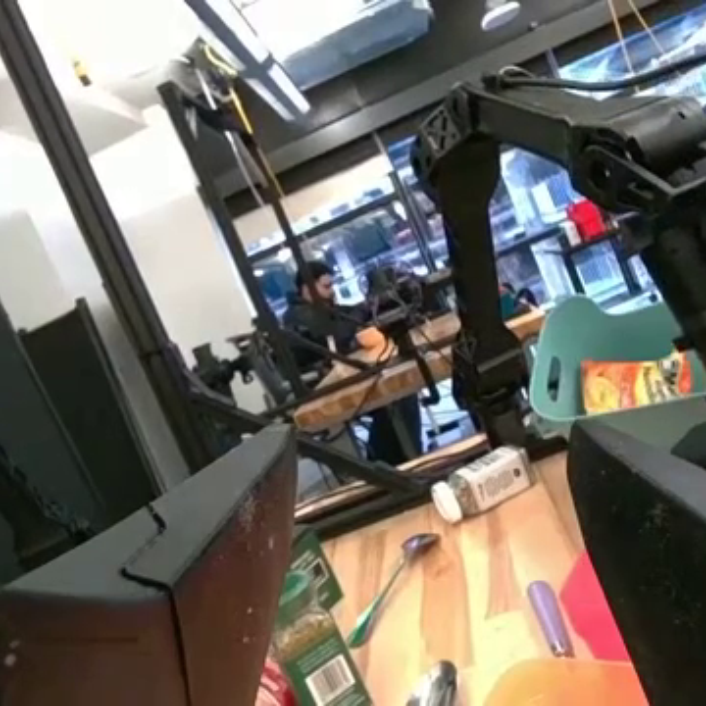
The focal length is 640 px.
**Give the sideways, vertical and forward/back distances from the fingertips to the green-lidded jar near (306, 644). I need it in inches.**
2.5 inches left; 10.7 inches down; 8.9 inches forward

